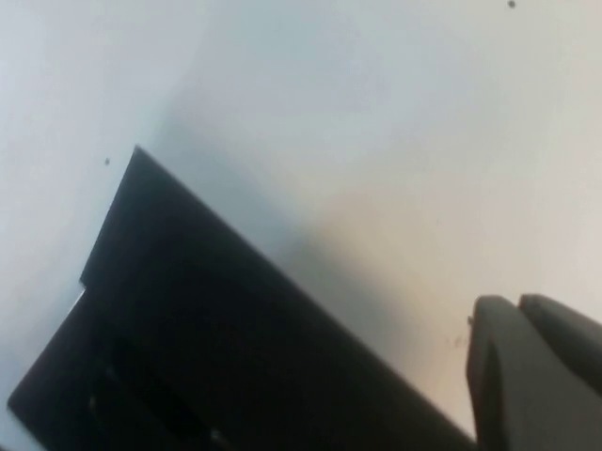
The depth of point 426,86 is 9.7 inches.
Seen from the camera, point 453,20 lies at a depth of 9.5 inches.
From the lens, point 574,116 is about 9.1 inches away.
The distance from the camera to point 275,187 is 10.8 inches.
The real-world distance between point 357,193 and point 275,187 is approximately 1.6 inches.
